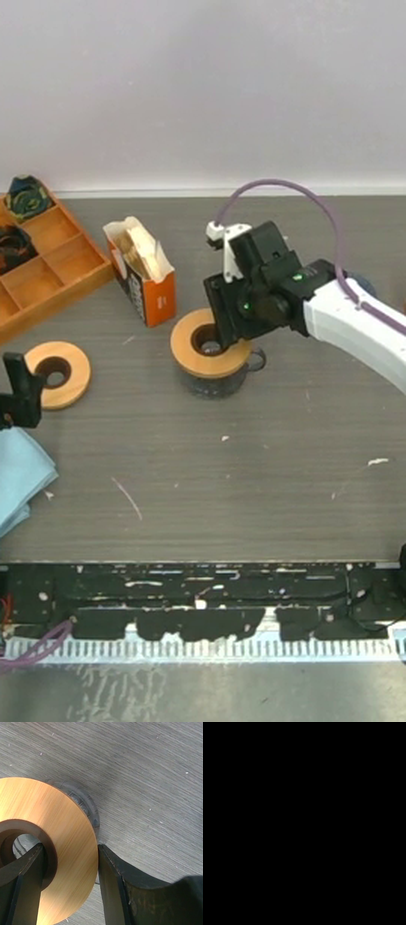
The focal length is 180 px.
- measured depth of the dripper seen at (x=24, y=806): 12 cm.
- 3D distance between the point at (x=108, y=742) and the dripper seen at (x=24, y=806): 14 cm.
- the point at (x=86, y=838) depth estimate: 13 cm.
- the point at (x=53, y=885) depth (from camera): 13 cm.
- the point at (x=88, y=778) camera depth: 23 cm.
- the point at (x=108, y=742) z distance from camera: 22 cm.
